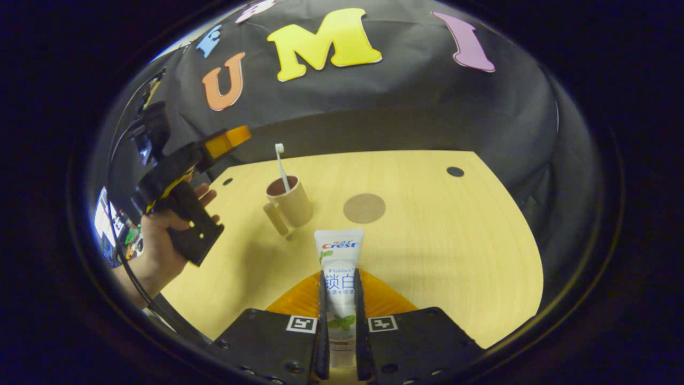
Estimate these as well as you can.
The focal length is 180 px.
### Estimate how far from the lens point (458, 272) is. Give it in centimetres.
Close to 21.0 centimetres.

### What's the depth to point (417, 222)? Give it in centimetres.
It's about 31.1 centimetres away.

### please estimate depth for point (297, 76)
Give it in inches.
Roughly 16.0 inches.

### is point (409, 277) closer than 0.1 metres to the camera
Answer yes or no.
no

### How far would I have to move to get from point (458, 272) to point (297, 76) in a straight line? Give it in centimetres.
That's roughly 70.8 centimetres.

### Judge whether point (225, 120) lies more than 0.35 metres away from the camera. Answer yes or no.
yes

